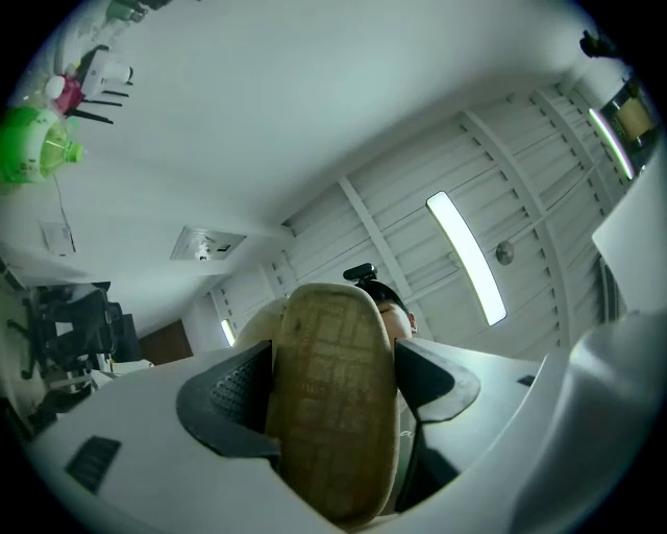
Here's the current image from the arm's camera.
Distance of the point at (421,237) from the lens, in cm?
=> 148.6 centimetres.
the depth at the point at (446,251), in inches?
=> 54.9 inches.
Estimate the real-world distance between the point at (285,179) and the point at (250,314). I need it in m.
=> 2.214 metres.
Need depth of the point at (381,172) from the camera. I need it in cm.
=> 158.8 centimetres.
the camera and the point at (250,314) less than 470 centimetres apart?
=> Yes.
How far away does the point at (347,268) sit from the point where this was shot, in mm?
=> 1804 millimetres.
